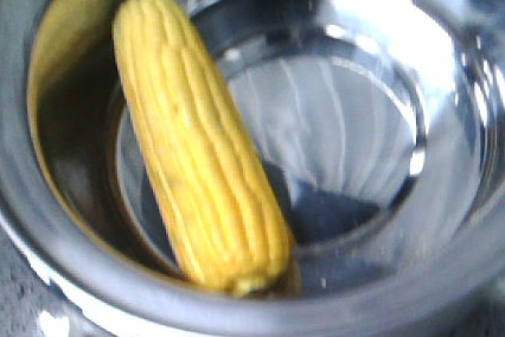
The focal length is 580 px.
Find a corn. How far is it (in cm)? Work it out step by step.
Pixel: (229, 233)
Endpoints: (145, 164), (244, 122)
Apparent span = sqrt((244 - 145)^2 + (164 - 122)^2) = 108 px
Actual span ≈ 4.7 cm
Depth = focal length * actual span / apparent span = 580 * 4.7 / 108 = 25.2 cm
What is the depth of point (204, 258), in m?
0.233
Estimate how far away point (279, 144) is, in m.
0.325
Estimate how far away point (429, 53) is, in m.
0.299
